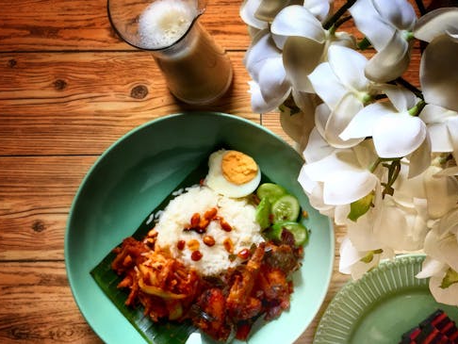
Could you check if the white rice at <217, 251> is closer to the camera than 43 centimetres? no
